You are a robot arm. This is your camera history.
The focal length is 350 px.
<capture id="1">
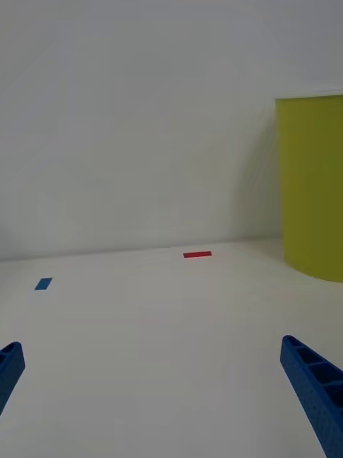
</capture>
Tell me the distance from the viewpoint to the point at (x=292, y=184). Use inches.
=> Roughly 17.9 inches.
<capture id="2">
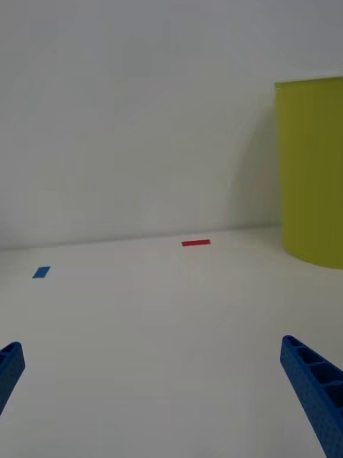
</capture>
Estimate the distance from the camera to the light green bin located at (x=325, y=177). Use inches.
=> Roughly 16.4 inches.
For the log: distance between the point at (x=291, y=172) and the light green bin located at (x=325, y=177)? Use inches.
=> Roughly 1.9 inches.
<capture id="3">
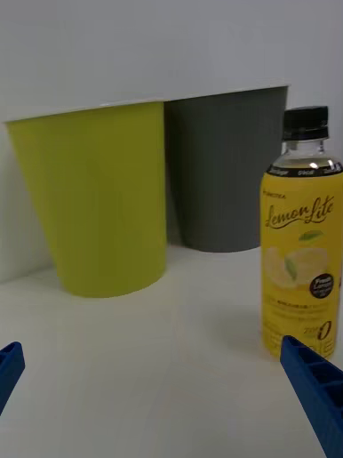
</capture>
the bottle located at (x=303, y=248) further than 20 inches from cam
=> No.
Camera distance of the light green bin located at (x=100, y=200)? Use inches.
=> Roughly 15.6 inches.
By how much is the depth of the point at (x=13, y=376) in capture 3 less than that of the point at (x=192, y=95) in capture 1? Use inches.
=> 15.9 inches.
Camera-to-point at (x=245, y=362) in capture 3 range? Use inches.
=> Roughly 11.8 inches.
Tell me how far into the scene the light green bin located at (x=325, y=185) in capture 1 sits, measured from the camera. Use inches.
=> Roughly 16.4 inches.
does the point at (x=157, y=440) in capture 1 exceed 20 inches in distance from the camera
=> No.
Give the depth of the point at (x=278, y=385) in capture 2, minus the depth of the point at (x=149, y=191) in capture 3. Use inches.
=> -6.1 inches.
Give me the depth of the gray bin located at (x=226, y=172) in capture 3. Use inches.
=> Roughly 19.4 inches.
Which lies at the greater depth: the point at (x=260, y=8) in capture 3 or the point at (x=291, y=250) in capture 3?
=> The point at (x=260, y=8) in capture 3.
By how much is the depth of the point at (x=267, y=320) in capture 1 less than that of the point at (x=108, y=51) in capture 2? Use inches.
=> 4.8 inches.
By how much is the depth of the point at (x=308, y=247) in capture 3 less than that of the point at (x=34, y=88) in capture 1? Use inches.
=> 10.3 inches.
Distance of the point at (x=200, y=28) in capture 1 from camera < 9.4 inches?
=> No.
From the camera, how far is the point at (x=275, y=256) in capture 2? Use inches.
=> Roughly 19.7 inches.
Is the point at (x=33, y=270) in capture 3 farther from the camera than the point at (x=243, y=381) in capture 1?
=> Yes.
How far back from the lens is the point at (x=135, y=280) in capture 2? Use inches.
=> Roughly 18.4 inches.
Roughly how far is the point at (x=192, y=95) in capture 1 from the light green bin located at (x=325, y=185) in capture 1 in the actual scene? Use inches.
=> Roughly 9.4 inches.
